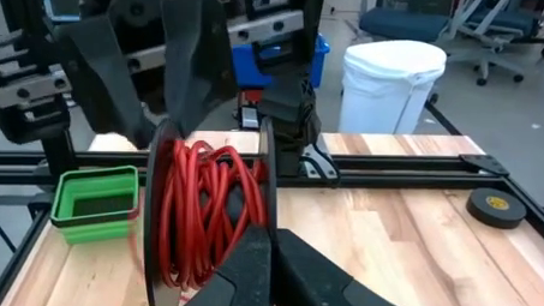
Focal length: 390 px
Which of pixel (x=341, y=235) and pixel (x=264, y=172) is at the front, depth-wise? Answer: Pixel (x=264, y=172).
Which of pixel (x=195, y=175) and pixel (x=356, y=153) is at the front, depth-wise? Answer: Pixel (x=195, y=175).
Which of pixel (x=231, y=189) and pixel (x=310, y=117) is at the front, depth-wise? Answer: Pixel (x=231, y=189).
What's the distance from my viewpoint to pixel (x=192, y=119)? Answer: ~16.2 centimeters.
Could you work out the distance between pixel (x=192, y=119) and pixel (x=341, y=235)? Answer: ~43.6 centimeters.
